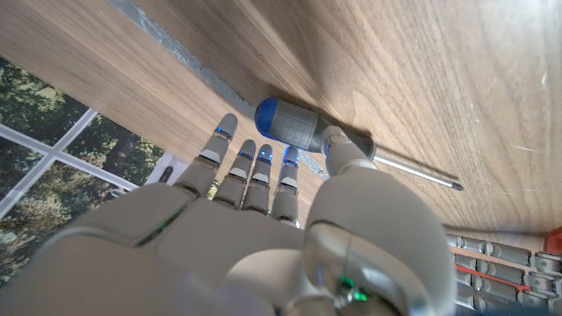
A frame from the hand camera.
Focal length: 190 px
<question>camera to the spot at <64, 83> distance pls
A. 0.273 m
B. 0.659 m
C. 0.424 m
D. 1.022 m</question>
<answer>A</answer>
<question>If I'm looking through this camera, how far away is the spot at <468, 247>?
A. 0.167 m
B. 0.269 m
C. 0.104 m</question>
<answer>B</answer>
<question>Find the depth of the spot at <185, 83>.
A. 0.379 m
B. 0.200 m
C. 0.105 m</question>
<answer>B</answer>
